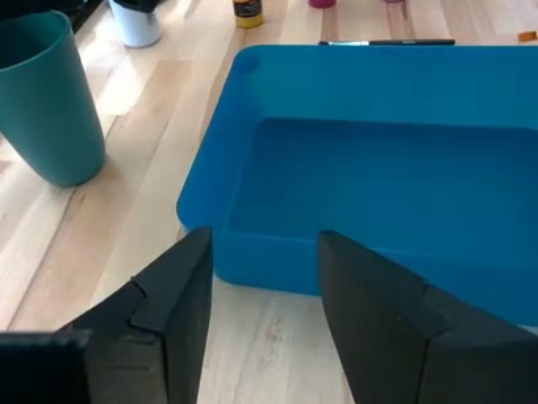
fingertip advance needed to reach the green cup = 18 cm.
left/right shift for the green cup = Left 14 cm.
